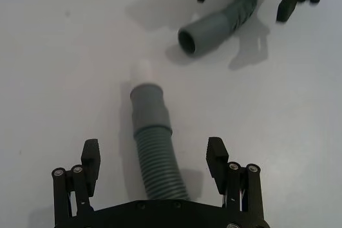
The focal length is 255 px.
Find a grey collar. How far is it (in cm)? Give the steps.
Pixel: (148, 100)
Edges: (132, 111), (166, 109)
Size in pixels = √((166 - 132)² + (111 - 109)²) = 34 px
Physical size ≈ 2.6 cm
Distance from the camera = focal length · physical size / size in pixels = 255 · 2.6 / 34 = 19.5 cm
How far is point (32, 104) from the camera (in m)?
0.22
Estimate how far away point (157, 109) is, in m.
0.19
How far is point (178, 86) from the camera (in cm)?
23.3
